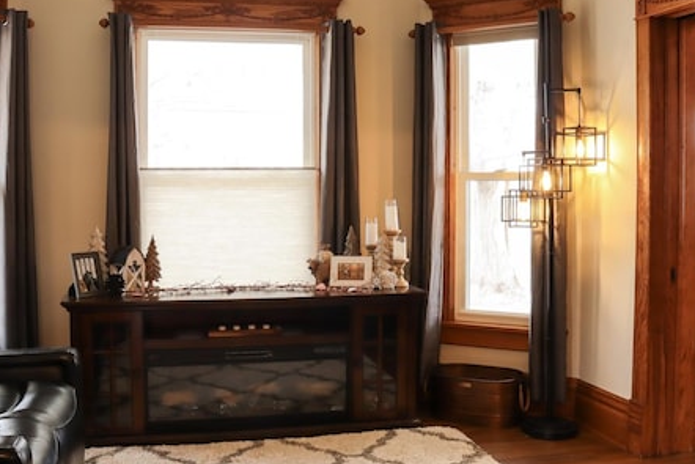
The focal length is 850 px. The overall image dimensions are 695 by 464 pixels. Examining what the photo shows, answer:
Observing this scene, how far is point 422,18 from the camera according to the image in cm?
507

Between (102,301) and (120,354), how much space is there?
0.29m

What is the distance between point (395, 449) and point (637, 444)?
46.0 inches

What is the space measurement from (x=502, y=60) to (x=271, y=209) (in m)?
1.59

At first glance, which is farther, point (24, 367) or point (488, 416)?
point (488, 416)

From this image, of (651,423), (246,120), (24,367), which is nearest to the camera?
(24,367)

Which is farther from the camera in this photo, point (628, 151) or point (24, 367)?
point (628, 151)

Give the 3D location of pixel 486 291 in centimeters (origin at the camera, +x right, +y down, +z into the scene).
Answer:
(82, 35, 505)

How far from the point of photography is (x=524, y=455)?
421 cm

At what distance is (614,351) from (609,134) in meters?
1.12

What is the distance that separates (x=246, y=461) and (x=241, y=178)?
5.45ft

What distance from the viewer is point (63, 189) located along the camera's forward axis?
4704 mm

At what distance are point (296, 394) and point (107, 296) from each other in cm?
110

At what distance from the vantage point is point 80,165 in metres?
4.71

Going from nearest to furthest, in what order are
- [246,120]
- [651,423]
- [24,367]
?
[24,367]
[651,423]
[246,120]

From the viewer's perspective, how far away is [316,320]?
4537 millimetres

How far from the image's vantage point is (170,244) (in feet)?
15.8

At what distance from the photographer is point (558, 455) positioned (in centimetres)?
422

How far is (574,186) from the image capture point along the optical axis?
4.71 metres

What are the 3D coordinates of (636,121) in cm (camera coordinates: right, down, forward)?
(140, -54, 420)

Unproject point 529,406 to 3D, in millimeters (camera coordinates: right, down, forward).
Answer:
(1012, 974, 4799)

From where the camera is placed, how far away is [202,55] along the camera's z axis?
485cm
